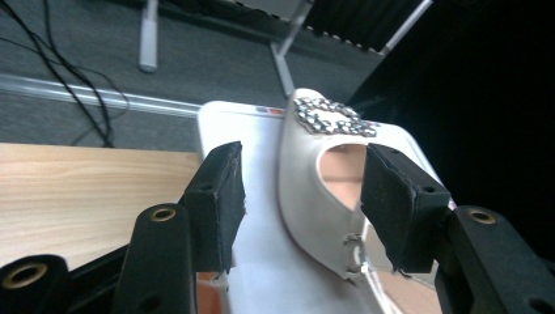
What's the z-distance of the sandal located at (321,190) from the camera?
Options: 0.5 feet | 0.9 feet
Answer: 0.5 feet
Is the separation between the spot at pixel (334,182) and the camera under 1 foot?
Options: Yes | No
Answer: Yes
What is the depth value of the spot at pixel (223,55)?
Options: 5.3 feet | 17.2 feet | 2.9 feet | 9.5 feet
Answer: 5.3 feet
Give me the range from the camera to the spot at pixel (176,21).
Options: 5.3 feet | 11.2 feet | 7.7 feet
Answer: 5.3 feet
How far does the spot at pixel (409,17) lie from the point of view of this shot?
Options: 2.1 feet | 5.1 feet | 7.9 feet | 3.3 feet
Answer: 7.9 feet
What's farther from the viewpoint: the spot at pixel (149,22) or the spot at pixel (135,79)?
Options: the spot at pixel (135,79) | the spot at pixel (149,22)
Answer: the spot at pixel (149,22)
Could you estimate how far the spot at pixel (496,29) is from the camera?
Options: 1.8 feet | 6.9 feet | 3.6 feet | 1.0 feet
Answer: 3.6 feet
Tell me how far it is between the spot at pixel (176,21) and the sandal located at (321,190).
Options: 5.8 feet | 8.8 feet
Answer: 5.8 feet
